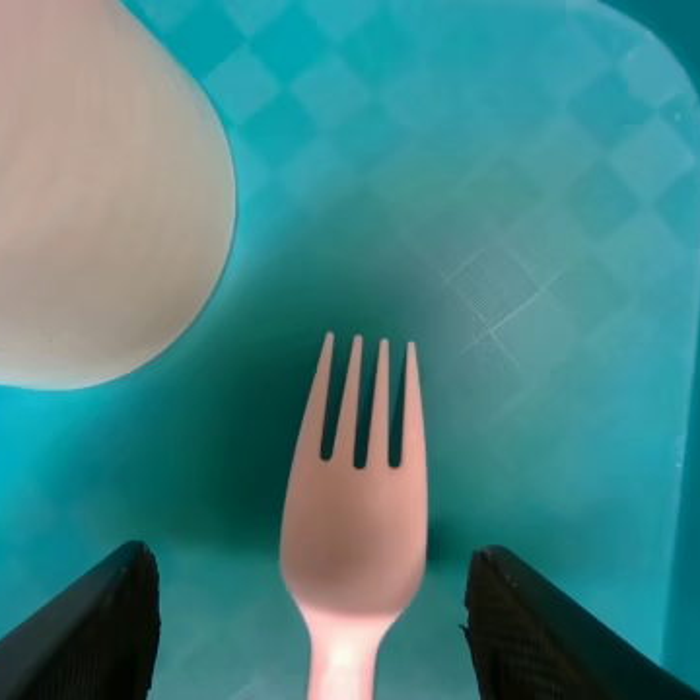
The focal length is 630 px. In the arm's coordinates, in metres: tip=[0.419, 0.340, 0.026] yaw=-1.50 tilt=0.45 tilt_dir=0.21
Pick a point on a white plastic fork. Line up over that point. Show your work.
White plastic fork: at (358, 508)
Where the gripper would land: (314, 557)
Offset right in the image: about 0.008 m
Offset up in the image: about 0.007 m
Image right, in the arm's axes = (cos(yaw), sin(yaw)) = (cos(-1.50), sin(-1.50)) = (0.071, -0.997)
Image up, in the arm's axes = (-sin(yaw), cos(yaw)) = (0.997, 0.071)
Move = offset right * image right + offset up * image up = 0.008 * (0.071, -0.997) + 0.007 * (0.997, 0.071) = (0.008, -0.007) m
Goal = tip + move = (0.419, 0.340) + (0.008, -0.007) = (0.427, 0.333) m
Distance to move = sqrt(0.008^2 + (-0.007)^2) = 0.011 m
Lined up before the move (within 0.02 m)? 0.011 < 0.02, so yes
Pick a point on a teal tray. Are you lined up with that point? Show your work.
Teal tray: at (547, 175)
Where the gripper would land: (314, 557)
Offset right in the image: about 0.044 m
Offset up in the image: about 0.069 m
Image right, in the arm's axes = (cos(yaw), sin(yaw)) = (cos(-1.50), sin(-1.50)) = (0.071, -0.997)
Image up, in the arm's axes = (-sin(yaw), cos(yaw)) = (0.997, 0.071)
Move = offset right * image right + offset up * image up = 0.044 * (0.071, -0.997) + 0.069 * (0.997, 0.071) = (0.072, -0.039) m
Goal = tip + move = (0.419, 0.340) + (0.072, -0.039) = (0.491, 0.301) m
Distance to move = sqrt(0.072^2 + (-0.039)^2) = 0.082 m
Lined up (within 0.02 m)? 0.082 >= 0.02, so no
